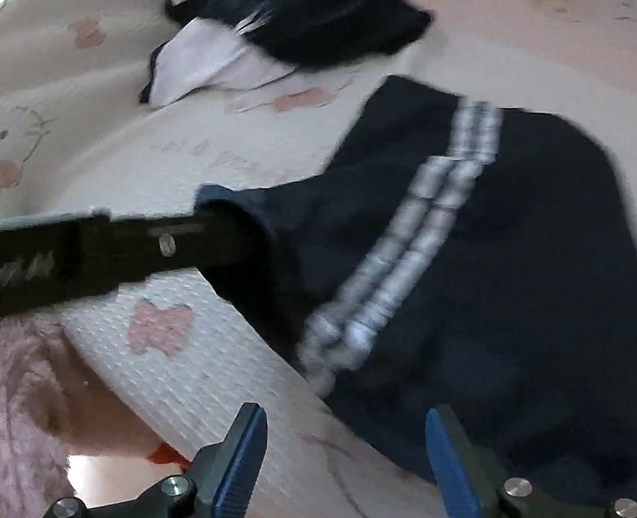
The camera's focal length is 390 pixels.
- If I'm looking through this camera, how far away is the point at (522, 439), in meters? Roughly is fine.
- 0.14 m
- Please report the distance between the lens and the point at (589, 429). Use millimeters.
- 131 mm
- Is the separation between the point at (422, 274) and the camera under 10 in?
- yes
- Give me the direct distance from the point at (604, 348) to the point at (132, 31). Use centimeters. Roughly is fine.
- 53 cm
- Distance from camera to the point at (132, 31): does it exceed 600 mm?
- no
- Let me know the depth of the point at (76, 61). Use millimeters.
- 330 mm
